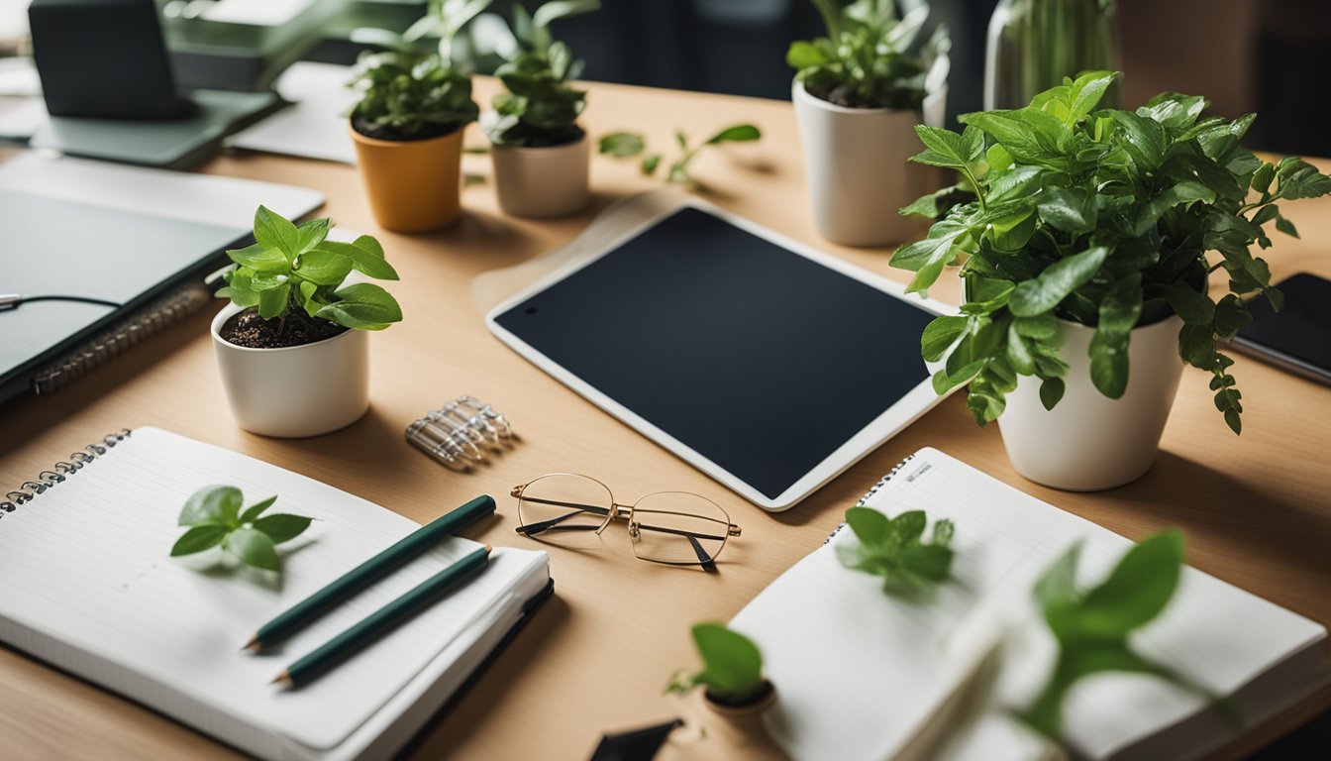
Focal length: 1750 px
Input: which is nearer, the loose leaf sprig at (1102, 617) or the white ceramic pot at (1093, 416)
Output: loose leaf sprig
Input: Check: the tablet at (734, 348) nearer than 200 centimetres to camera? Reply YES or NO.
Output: YES
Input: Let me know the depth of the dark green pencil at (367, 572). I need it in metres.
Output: 0.892
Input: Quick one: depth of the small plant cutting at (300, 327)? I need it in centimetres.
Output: 101.7
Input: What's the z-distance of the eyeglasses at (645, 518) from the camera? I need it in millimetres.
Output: 968
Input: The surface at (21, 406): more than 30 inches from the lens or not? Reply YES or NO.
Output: YES
